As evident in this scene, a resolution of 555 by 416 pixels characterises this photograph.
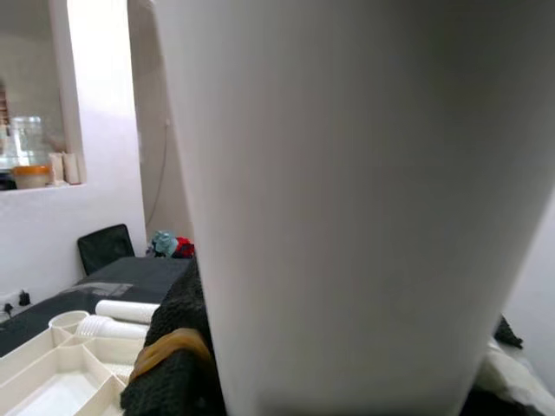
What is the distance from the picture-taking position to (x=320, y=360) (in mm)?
61

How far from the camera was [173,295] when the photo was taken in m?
0.075

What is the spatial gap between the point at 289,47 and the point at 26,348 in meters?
0.578

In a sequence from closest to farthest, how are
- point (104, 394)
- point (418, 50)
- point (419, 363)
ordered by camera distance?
point (418, 50)
point (419, 363)
point (104, 394)

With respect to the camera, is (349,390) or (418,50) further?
(349,390)

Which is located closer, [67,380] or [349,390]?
[349,390]

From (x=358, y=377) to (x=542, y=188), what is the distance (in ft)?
0.139

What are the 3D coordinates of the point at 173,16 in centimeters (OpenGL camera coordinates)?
(-1.4, 2.6, -4.8)

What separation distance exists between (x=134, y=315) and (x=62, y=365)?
4.18 inches

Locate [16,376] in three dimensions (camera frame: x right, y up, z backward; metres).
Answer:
(-0.316, -0.211, -0.424)

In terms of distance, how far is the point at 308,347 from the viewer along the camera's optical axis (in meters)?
0.060

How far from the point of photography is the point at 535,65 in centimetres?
4.2

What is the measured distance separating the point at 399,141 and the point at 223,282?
37 mm

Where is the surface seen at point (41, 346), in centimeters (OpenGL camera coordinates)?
(-32.6, -19.7, -48.0)

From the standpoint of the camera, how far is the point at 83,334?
491 millimetres

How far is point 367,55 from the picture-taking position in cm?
4.2

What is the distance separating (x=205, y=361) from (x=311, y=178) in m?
0.045

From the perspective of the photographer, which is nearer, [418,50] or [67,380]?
[418,50]

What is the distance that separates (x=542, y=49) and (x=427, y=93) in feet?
0.047

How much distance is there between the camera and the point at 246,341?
63 mm

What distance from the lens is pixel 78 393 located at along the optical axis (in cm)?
41.4

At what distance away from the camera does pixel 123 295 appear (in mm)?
741

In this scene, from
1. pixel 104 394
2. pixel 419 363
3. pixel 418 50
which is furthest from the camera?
pixel 104 394
